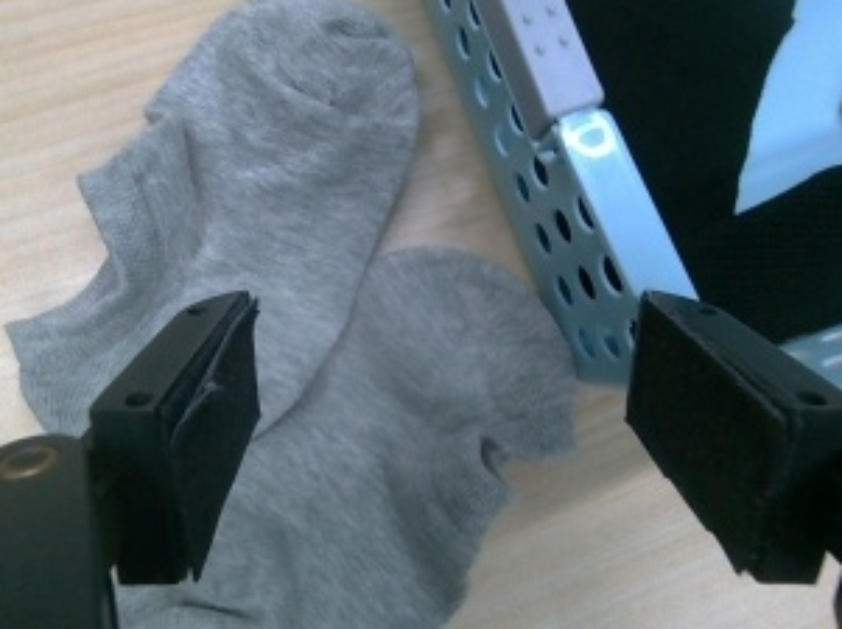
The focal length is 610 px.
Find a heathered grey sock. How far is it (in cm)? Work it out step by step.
Position in the image: (239, 202)
Edges: (100, 168), (353, 289)
Size in the image = sqrt((353 - 100)^2 + (289 - 168)^2) = 280 px
Physical size ≈ 7.7 cm
Depth = focal length * physical size / size in the image = 610 * 7.7 / 280 = 16.8 cm
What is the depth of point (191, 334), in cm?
8.7
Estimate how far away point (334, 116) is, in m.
0.178
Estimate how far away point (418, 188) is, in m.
0.186
